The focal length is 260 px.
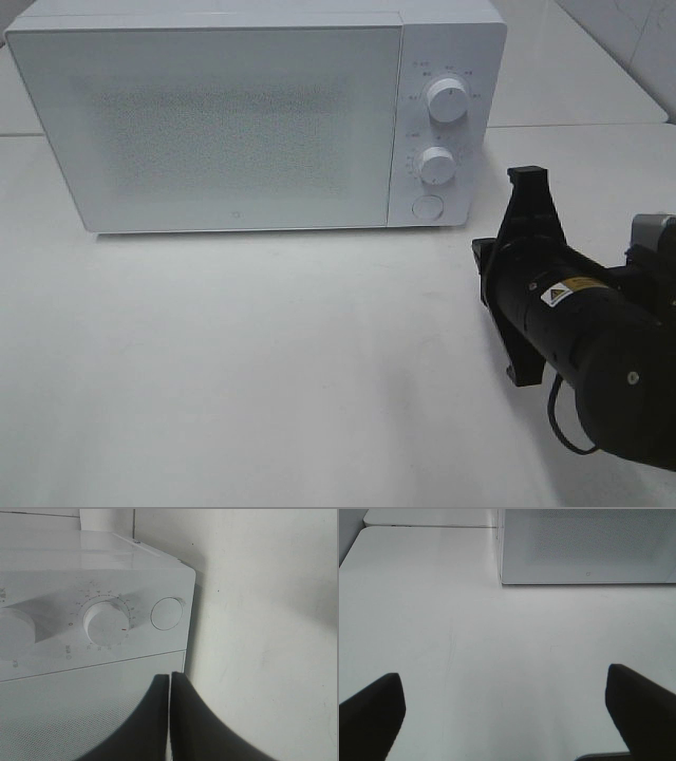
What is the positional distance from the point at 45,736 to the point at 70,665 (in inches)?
3.32

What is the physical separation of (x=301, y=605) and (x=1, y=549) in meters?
0.265

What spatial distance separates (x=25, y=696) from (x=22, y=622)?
0.082m

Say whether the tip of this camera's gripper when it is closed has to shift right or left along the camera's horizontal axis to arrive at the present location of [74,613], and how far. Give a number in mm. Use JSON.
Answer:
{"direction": "left", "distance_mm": 80}

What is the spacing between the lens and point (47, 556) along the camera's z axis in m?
0.243

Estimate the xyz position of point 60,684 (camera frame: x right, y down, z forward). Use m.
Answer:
(-0.101, 0.056, 0.248)

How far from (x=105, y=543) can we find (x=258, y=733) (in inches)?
11.17

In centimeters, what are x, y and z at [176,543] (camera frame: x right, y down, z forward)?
(1.0, -10.3, 33.0)

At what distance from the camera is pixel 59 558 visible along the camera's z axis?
0.790 feet

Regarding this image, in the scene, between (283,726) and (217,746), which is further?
(283,726)

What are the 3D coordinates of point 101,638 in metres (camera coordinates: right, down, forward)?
(-0.057, 0.012, 0.226)

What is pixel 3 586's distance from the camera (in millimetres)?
195

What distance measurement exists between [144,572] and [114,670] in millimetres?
103

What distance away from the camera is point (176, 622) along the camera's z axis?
10.72 inches

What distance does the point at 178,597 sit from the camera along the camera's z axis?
262mm

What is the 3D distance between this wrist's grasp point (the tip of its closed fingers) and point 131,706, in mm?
190

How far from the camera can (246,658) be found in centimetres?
22.9

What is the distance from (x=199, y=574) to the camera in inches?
11.32

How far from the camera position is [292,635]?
18.4 centimetres

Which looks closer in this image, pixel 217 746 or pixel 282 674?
pixel 217 746

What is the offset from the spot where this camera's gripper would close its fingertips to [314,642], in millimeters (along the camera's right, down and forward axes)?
(93, -20, 49)

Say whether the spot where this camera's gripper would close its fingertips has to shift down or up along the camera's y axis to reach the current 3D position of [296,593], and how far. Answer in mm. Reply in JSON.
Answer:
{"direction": "up", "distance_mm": 52}

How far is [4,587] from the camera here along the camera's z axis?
0.643 feet

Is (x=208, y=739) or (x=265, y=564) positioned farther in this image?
(x=265, y=564)

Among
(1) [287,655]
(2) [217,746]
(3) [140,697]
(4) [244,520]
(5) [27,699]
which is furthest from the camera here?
(3) [140,697]

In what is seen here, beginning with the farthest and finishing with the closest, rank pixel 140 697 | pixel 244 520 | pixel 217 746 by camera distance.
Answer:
pixel 140 697 > pixel 244 520 > pixel 217 746

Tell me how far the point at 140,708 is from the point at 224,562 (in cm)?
19.0
